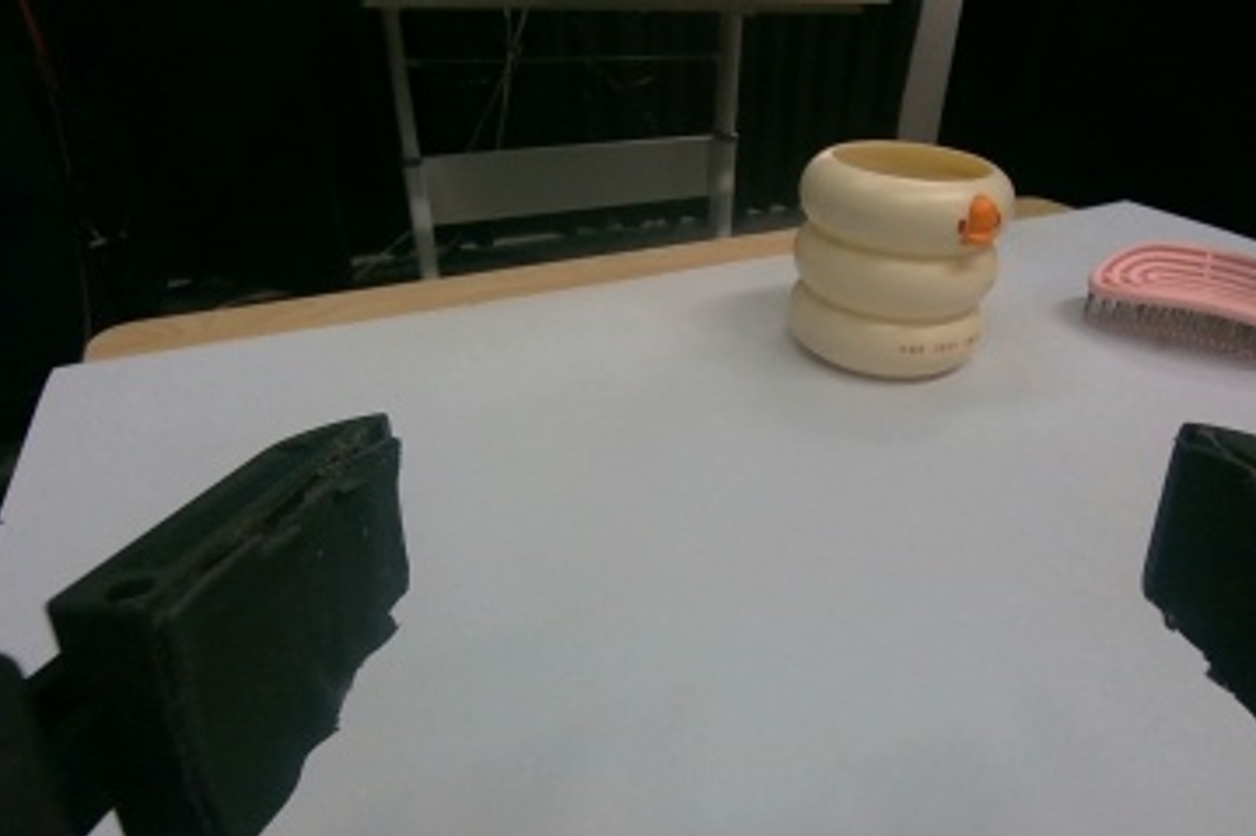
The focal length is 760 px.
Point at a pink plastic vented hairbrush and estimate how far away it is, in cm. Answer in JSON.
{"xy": [1212, 299], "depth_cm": 43.0}
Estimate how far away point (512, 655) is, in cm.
22.8
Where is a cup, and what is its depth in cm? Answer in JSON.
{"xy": [907, 201], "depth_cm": 33.6}
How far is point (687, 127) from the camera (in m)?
2.071
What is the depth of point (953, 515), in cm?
29.5
